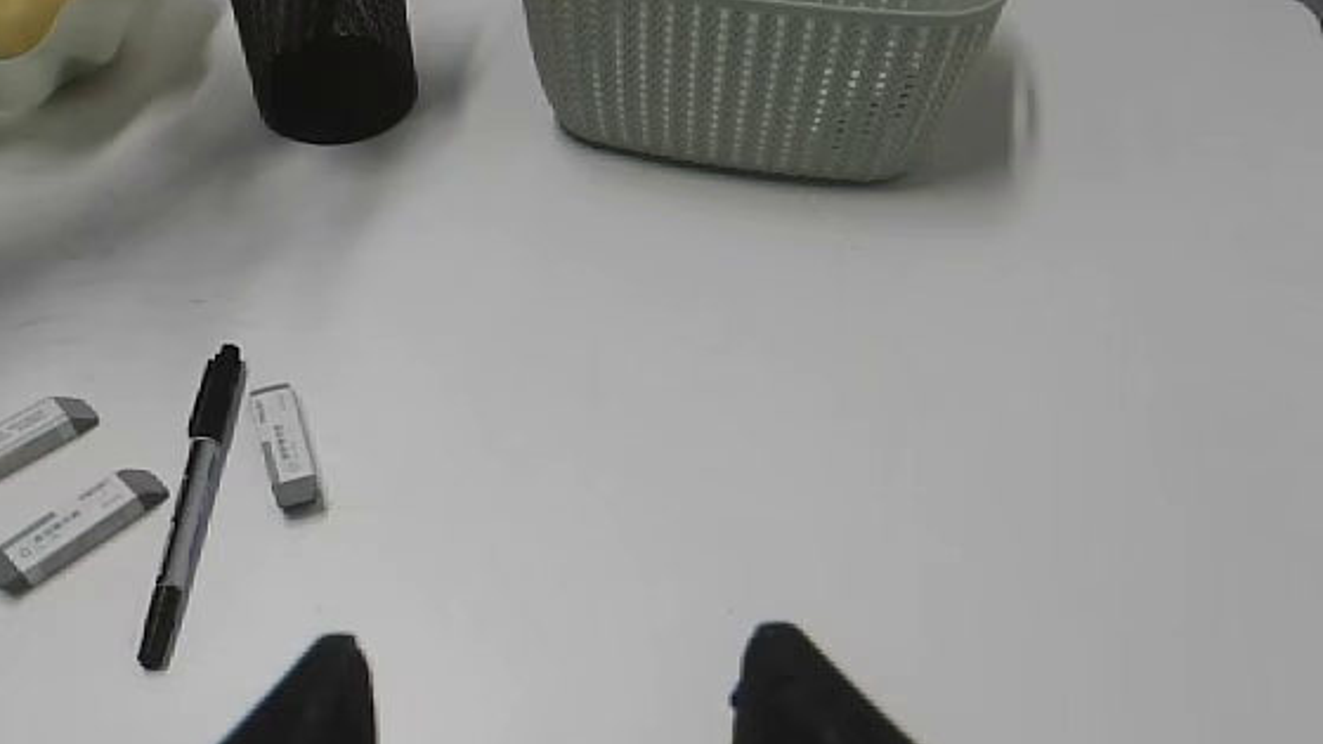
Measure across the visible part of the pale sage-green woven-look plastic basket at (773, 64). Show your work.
Physical span ≈ 16.9 cm
Opposite edges: (539, 69), (967, 69)
Apparent span = 967 - 539 = 428 px
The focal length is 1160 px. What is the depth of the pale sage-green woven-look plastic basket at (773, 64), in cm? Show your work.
Depth = focal length · physical span / apparent span = 1160 · 16.9 / 428 = 45.8 cm
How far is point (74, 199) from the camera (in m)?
0.490
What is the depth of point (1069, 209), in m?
0.481
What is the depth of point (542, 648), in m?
0.358
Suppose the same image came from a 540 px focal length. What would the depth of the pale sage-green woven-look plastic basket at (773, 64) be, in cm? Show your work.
Depth = focal length · physical span / apparent span = 540 · 16.9 / 428 = 21.3 cm
